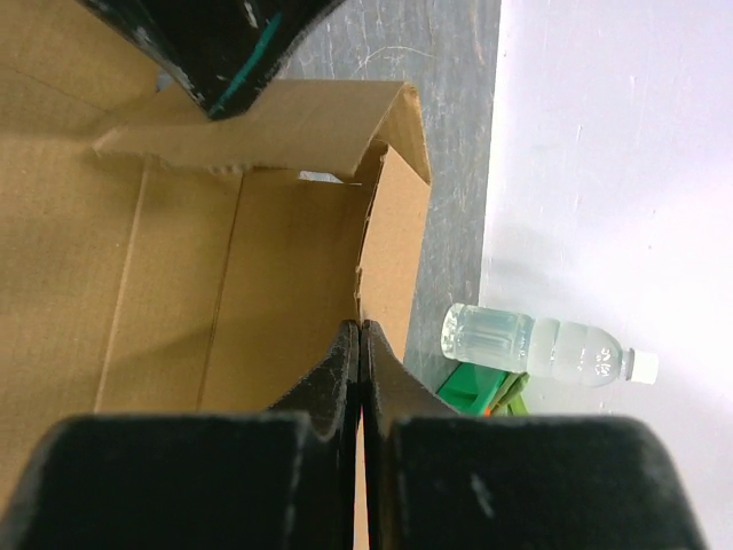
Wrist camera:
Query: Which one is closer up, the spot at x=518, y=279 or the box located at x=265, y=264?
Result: That would be the box located at x=265, y=264.
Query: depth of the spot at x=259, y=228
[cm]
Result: Around 19.9 cm.
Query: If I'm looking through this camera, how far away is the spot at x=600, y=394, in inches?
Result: Looks like 24.0 in.
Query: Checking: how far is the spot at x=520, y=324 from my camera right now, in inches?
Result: 18.5 in from the camera.
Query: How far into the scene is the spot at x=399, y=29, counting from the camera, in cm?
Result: Depth: 32.4 cm.
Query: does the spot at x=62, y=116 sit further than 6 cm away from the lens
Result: yes
